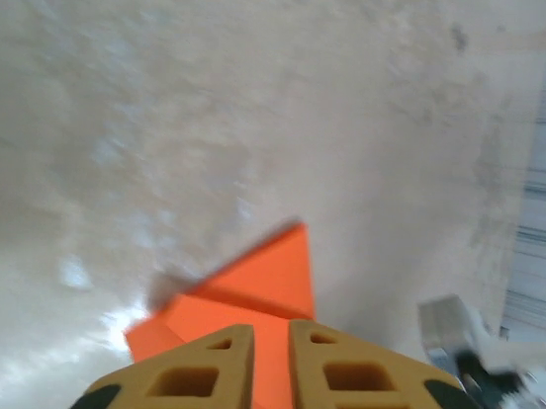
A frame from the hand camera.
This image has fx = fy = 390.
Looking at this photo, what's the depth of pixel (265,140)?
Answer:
Approximately 169 millimeters
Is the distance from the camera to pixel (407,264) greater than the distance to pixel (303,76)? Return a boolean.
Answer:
True
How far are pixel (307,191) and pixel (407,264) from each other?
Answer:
Approximately 153 millimeters
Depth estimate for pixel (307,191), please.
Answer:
Approximately 197 millimeters
